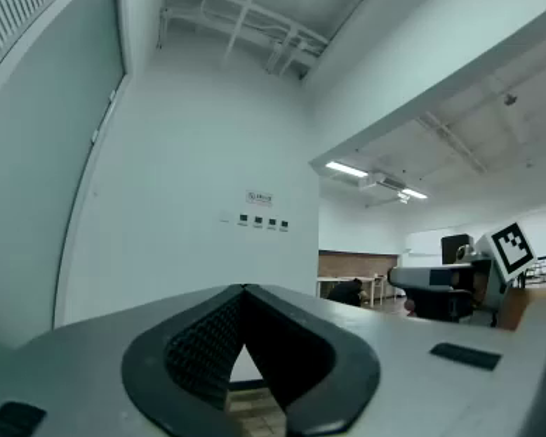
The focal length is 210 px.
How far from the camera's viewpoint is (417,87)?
1.32 metres

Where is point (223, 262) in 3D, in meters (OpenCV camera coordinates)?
(-0.377, 0.348, 1.637)

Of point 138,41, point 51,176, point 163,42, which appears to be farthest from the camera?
point 163,42

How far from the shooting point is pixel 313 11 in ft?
5.87

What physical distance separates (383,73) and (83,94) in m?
2.31

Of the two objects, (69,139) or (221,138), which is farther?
(221,138)

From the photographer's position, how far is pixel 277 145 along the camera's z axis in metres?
2.10

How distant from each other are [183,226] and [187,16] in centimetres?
214.8

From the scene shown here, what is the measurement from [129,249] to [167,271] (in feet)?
1.04

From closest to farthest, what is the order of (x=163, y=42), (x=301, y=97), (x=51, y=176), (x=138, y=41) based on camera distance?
(x=51, y=176)
(x=138, y=41)
(x=163, y=42)
(x=301, y=97)

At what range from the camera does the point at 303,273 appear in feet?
6.52

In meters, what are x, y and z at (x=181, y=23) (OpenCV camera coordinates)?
(-1.032, -2.338, 1.741)

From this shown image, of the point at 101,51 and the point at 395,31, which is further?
the point at 395,31

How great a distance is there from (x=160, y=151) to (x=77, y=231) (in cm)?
87.6

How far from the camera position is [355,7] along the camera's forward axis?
5.586 ft

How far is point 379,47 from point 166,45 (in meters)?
2.25

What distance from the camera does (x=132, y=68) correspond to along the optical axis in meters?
1.18

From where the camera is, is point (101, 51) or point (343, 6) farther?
point (343, 6)

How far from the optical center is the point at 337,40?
198.5 cm

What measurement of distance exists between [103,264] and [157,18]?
7.407ft

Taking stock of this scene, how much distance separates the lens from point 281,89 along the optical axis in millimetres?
2328

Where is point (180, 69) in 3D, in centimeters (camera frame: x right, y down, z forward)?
(-92.3, -152.5, 170.8)

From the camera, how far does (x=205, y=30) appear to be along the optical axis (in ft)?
6.20
